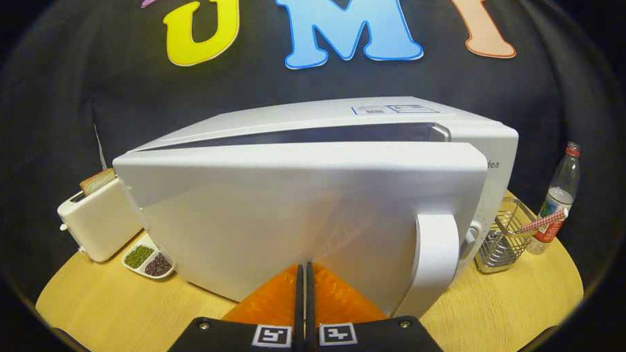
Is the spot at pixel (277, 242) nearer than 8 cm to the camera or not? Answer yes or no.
No
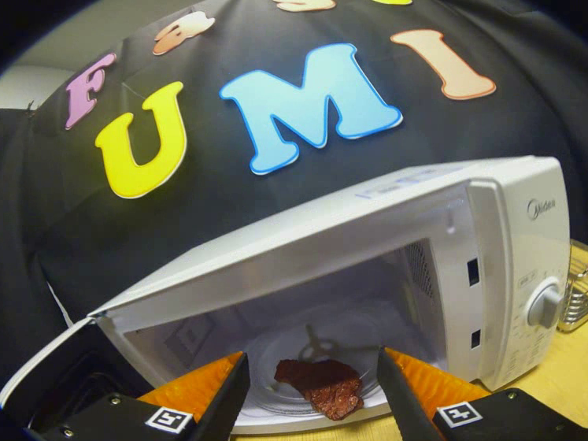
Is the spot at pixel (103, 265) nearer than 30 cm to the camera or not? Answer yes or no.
No
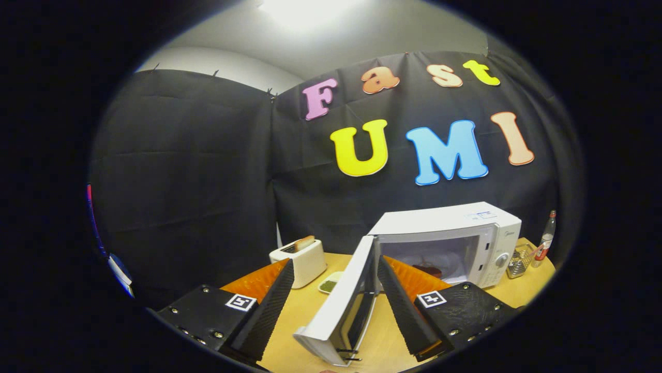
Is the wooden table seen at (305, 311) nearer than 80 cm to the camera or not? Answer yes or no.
Yes
